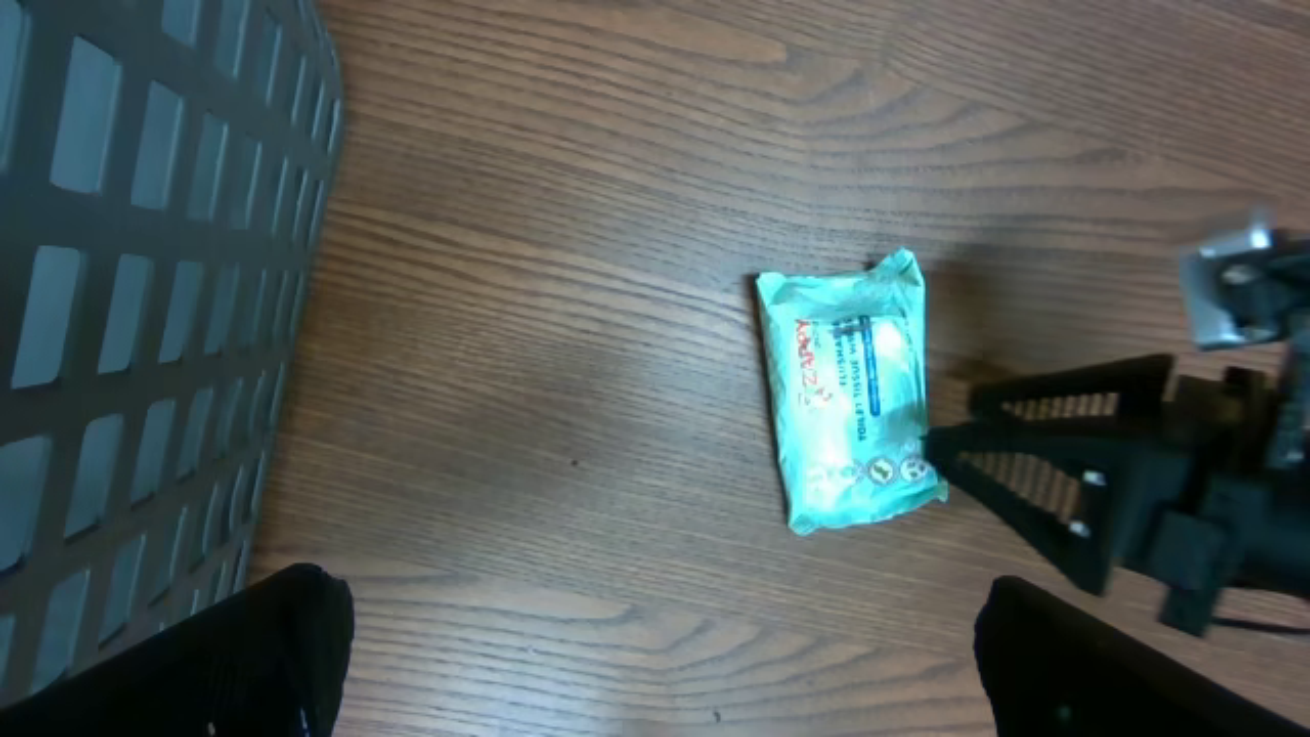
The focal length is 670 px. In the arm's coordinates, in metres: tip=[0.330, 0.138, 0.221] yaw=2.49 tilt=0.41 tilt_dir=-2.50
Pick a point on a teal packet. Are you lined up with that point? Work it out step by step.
Teal packet: at (844, 320)
Going straight down, the gripper lands at: (600, 409)
Error right in the image ≈ 0.112 m
Error up in the image ≈ 0.044 m
Image right, in the arm's axes = (cos(yaw), sin(yaw)) = (cos(2.49), sin(2.49)) = (-0.795, 0.606)
Image up, in the arm's axes = (-sin(yaw), cos(yaw)) = (-0.606, -0.795)
Move = error right × image right + error up × image up = 0.112 × (-0.795, 0.606) + 0.044 × (-0.606, -0.795) = (-0.116, 0.033) m
New position = tip + move = (0.330, 0.138) + (-0.116, 0.033) = (0.214, 0.171) m
Distance to move = √((-0.116)² + 0.033²) = 0.121 m
Lined up (within 0.02 m)? 0.121 ≥ 0.02, so no
